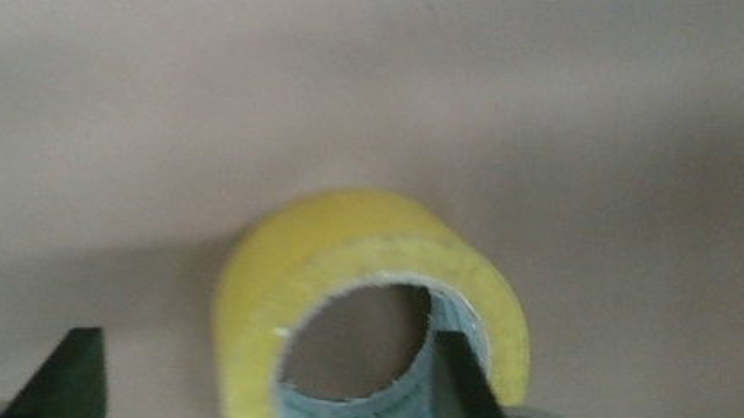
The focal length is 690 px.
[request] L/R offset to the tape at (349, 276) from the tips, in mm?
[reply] Something like 22 mm to the right.
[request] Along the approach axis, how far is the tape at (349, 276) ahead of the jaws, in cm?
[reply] Close to 4.9 cm.
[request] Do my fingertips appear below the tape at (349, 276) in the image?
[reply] Yes.
